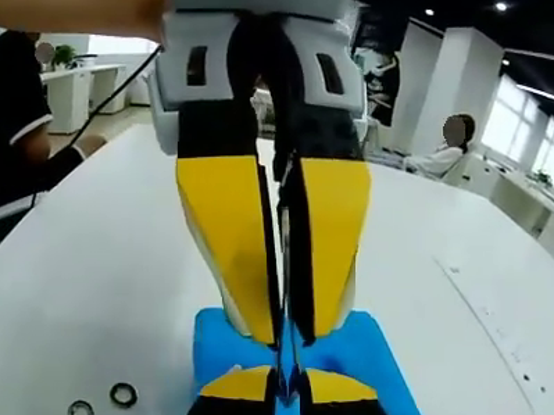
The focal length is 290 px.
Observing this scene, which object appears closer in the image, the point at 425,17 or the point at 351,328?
the point at 351,328

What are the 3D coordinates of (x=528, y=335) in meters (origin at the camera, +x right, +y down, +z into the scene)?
(0.348, 0.167, 0.265)

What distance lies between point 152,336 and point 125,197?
0.747 feet

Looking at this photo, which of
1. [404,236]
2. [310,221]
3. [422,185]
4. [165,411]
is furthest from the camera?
[422,185]

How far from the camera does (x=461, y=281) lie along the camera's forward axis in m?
0.356

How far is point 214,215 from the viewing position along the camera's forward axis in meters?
0.070

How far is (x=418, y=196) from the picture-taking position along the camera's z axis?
656 millimetres

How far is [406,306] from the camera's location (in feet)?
0.937

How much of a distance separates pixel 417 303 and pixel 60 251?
39.2cm

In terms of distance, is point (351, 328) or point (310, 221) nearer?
point (310, 221)

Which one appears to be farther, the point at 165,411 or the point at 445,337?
the point at 445,337

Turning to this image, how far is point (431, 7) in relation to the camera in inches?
118.24

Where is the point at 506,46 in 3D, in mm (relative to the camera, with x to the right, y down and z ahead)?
(3236, -2484, 2805)

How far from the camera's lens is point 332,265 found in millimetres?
71

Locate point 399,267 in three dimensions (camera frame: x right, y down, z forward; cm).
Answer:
(15.9, 7.6, 35.3)

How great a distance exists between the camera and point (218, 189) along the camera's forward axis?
7.2cm

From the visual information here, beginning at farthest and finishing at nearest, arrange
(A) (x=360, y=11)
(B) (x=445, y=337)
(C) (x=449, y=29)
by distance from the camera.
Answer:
1. (C) (x=449, y=29)
2. (A) (x=360, y=11)
3. (B) (x=445, y=337)

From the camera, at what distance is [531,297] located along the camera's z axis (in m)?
0.354

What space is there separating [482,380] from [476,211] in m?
0.653

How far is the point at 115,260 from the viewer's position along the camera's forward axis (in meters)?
0.253

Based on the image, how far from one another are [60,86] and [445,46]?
192.68 inches

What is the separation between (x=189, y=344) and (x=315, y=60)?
0.200 m
